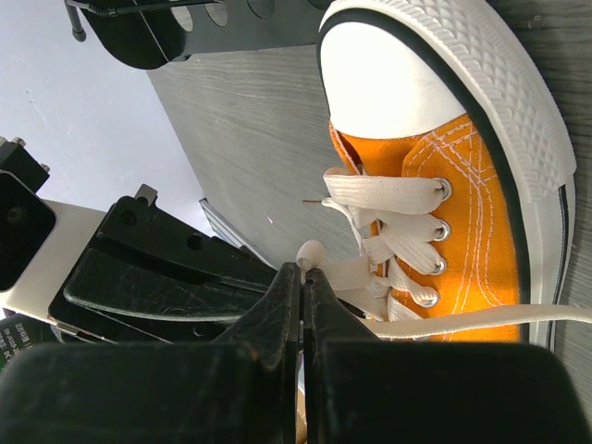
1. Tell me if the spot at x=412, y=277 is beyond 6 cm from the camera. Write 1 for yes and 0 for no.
1
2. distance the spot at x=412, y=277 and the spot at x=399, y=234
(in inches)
0.8 in
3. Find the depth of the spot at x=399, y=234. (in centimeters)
14.7 cm
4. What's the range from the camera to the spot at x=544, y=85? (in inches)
4.6 in
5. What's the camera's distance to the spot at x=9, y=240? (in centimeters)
17.3 cm
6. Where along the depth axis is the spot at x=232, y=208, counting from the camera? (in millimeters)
618 mm
